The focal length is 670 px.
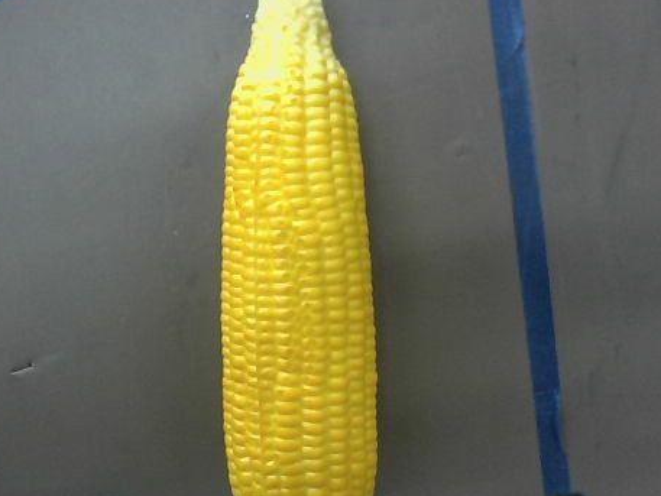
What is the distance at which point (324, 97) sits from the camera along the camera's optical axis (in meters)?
0.199

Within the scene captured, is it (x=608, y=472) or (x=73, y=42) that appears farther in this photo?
(x=608, y=472)

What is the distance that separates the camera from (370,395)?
0.710ft

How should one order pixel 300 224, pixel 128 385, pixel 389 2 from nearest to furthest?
1. pixel 300 224
2. pixel 389 2
3. pixel 128 385

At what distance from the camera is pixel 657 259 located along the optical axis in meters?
0.239

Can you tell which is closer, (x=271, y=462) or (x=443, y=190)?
(x=271, y=462)

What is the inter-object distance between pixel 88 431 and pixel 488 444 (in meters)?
0.152

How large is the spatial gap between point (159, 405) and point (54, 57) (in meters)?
0.132

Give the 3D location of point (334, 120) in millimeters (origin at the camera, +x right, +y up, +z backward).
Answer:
(1, 38, -200)

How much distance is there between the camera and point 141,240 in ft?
0.789

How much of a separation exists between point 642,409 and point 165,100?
0.203 meters

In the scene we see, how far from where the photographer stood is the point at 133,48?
0.756 ft

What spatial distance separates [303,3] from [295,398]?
0.390 feet

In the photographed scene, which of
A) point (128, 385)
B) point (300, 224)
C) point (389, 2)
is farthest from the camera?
point (128, 385)

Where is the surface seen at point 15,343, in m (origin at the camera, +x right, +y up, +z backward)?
(-0.120, -0.036, -0.247)

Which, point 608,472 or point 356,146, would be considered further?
point 608,472

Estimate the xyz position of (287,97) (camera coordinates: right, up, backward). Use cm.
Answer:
(-1.3, 4.4, -19.7)

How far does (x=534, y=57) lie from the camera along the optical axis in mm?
230

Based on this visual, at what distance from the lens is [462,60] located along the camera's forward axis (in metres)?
0.230

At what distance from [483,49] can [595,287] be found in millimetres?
91

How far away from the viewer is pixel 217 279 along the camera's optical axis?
24.2cm

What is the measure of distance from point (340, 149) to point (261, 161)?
2.4cm

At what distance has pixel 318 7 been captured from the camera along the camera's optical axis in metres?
0.206
